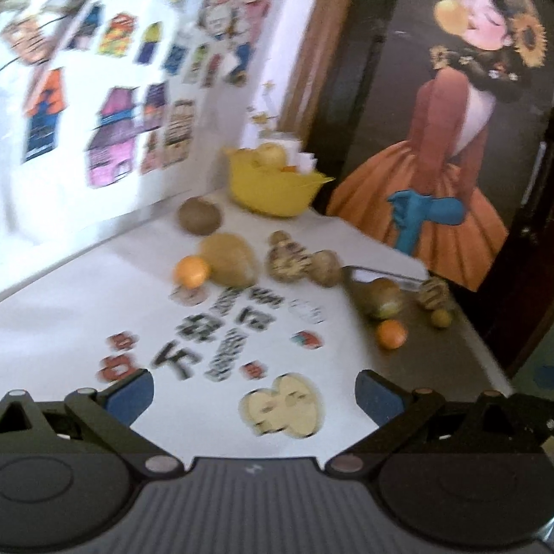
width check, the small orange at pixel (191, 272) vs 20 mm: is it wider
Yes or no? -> yes
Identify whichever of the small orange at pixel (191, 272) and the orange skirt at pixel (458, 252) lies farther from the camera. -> the orange skirt
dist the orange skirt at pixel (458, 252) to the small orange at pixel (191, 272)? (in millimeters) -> 918 mm
